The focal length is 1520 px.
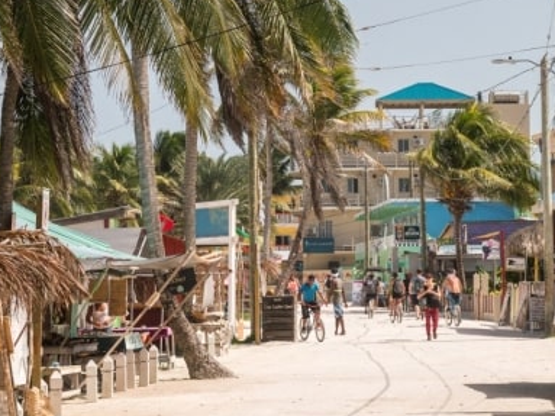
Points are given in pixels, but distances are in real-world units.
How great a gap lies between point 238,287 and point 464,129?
1718 cm

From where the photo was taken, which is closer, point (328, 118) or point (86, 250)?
point (86, 250)

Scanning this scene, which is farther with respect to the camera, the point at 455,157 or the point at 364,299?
the point at 364,299

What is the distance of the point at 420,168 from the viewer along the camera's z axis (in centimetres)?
6603

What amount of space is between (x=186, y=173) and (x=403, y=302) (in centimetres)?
2676

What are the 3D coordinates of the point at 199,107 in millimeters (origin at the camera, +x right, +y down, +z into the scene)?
(-1220, -1568, 23856)

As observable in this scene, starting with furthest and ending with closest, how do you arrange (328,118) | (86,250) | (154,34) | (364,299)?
(364,299), (328,118), (86,250), (154,34)

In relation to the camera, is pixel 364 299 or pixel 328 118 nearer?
pixel 328 118

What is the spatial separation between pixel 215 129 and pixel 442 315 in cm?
2926

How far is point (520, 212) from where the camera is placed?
72068mm

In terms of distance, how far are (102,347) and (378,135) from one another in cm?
3285

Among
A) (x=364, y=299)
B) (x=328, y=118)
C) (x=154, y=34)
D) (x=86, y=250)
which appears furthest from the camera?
(x=364, y=299)

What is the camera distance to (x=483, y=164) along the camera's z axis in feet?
212

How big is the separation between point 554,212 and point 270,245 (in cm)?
1458

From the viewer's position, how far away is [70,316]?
95.0ft

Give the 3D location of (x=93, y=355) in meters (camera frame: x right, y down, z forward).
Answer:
(-3.42, 2.76, 28.68)

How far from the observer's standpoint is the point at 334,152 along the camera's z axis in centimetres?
5413

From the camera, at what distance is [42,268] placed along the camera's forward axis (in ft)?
57.2

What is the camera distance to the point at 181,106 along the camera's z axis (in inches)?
945

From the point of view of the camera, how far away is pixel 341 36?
1208 inches

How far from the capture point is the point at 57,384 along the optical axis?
18.1 metres

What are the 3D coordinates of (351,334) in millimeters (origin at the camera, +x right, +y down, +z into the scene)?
(2278, 3874, 46706)

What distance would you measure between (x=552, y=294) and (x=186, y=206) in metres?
11.9
